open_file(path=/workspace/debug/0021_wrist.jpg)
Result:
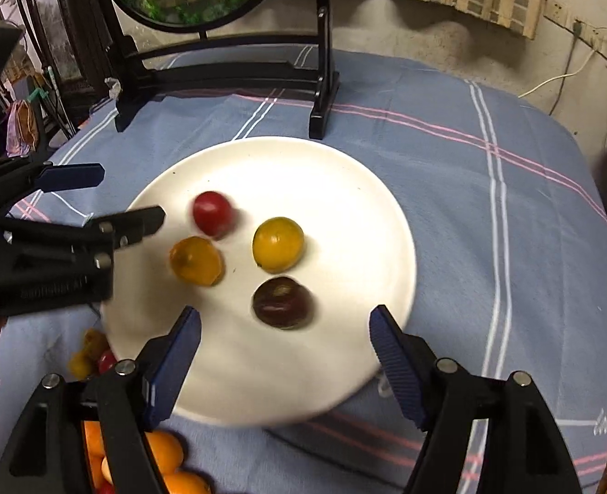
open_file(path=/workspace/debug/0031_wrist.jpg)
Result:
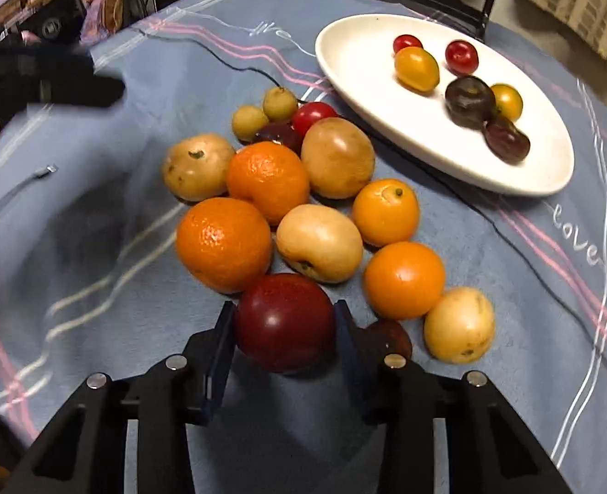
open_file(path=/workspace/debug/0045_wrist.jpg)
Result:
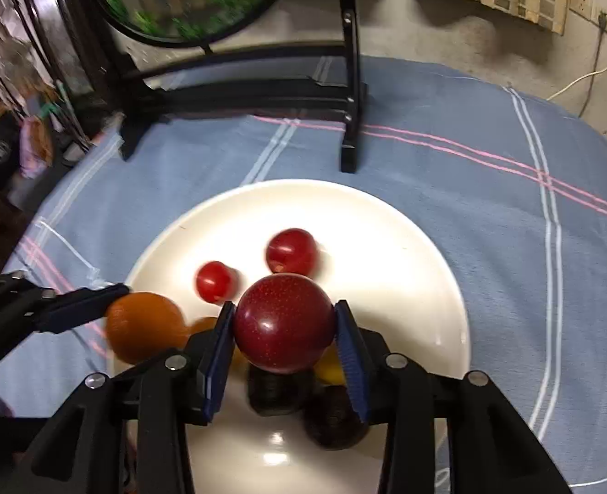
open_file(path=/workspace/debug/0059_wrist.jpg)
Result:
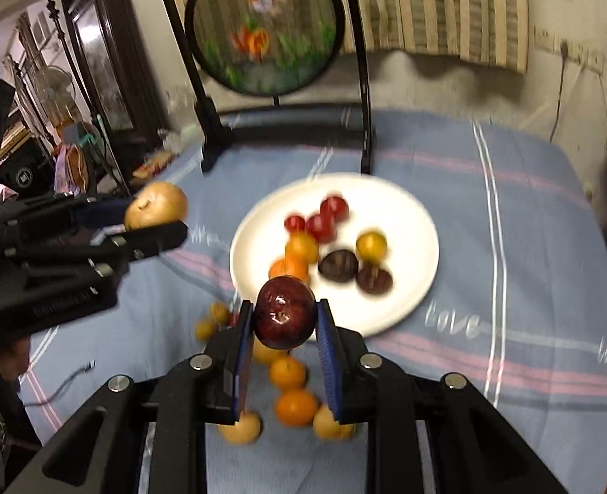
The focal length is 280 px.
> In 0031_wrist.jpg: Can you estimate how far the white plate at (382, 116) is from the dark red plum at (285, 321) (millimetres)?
124 mm
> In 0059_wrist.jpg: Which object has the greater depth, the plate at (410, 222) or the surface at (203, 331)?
the plate at (410, 222)
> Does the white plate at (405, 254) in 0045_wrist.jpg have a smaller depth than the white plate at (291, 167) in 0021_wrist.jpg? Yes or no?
yes
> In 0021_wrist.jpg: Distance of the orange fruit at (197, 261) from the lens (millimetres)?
199 mm
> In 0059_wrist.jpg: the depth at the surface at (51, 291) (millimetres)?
73 mm
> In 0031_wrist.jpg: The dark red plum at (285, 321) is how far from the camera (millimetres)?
100 mm
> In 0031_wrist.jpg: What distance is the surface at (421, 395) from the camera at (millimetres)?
64 mm
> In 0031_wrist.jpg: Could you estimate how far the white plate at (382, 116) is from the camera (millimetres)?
146 mm
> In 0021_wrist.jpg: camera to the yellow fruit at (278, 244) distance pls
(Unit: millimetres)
200 mm
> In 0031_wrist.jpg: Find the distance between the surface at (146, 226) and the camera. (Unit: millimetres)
153 mm
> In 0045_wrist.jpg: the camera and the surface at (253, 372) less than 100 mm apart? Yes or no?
no
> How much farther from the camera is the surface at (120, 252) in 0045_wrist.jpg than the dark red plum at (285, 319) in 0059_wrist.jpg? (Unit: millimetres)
152 mm
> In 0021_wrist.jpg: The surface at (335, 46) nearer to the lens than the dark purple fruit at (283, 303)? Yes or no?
no
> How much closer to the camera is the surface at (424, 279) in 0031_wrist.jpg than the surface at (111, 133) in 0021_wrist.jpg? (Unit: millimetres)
256 mm
